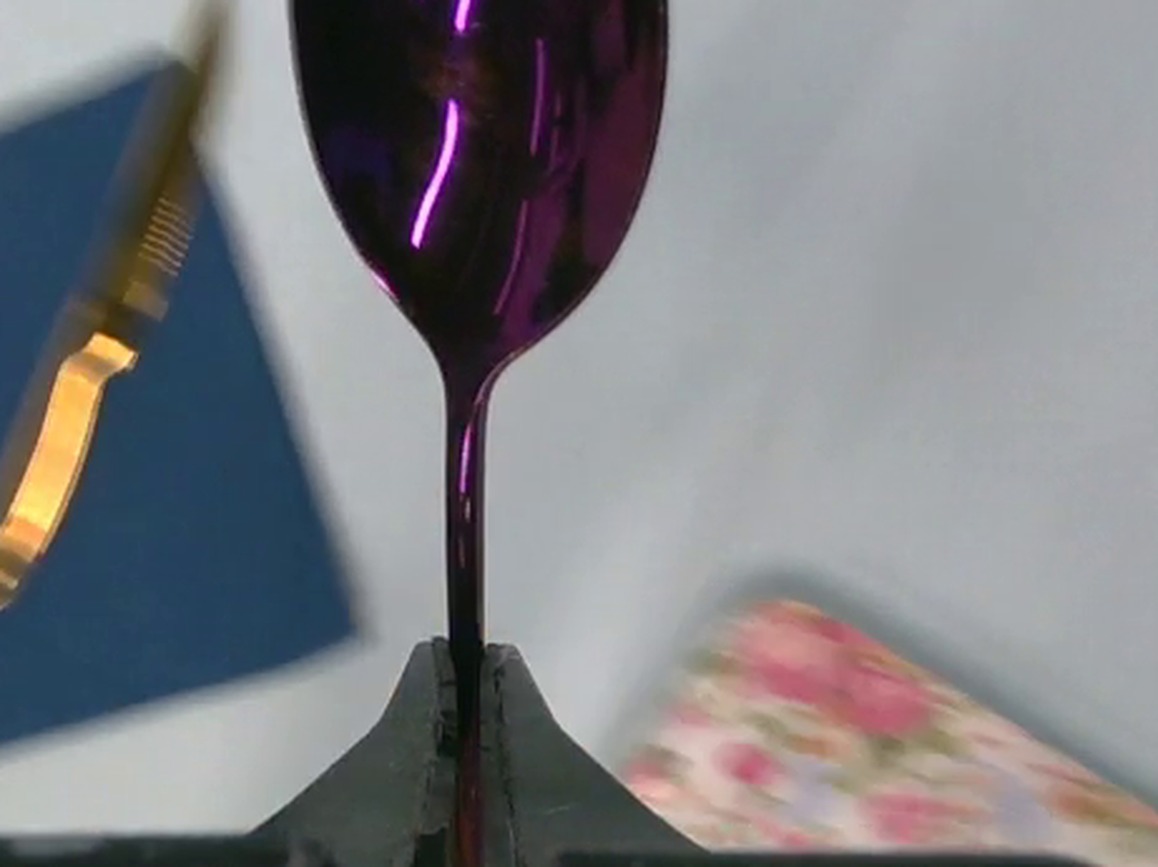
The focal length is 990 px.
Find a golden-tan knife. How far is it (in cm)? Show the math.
Position in the image: (99, 335)
Edge pixels: (84, 288), (158, 319)
Span in pixels = √((158 − 84)² + (319 − 288)²) = 80 px
Actual span ≈ 2.7 cm
Distance = focal length × actual span / span in pixels = 990 × 2.7 / 80 = 33.4 cm
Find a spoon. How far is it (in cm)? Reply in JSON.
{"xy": [478, 76], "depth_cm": 9.9}
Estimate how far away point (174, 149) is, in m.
0.308
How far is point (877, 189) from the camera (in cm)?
28.0
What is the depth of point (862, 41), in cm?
27.3
